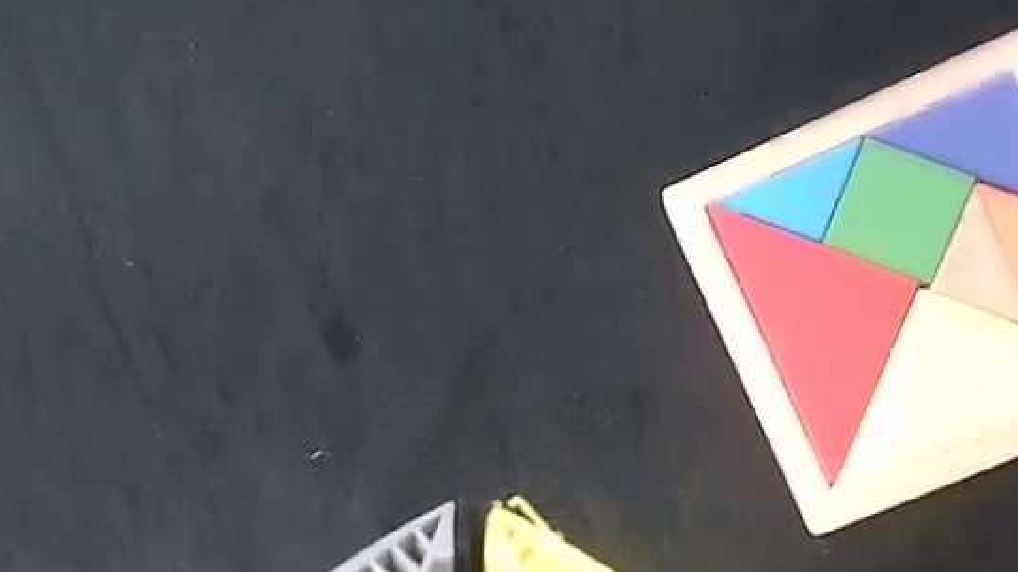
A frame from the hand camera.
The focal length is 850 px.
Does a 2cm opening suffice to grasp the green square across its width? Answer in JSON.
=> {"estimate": false}
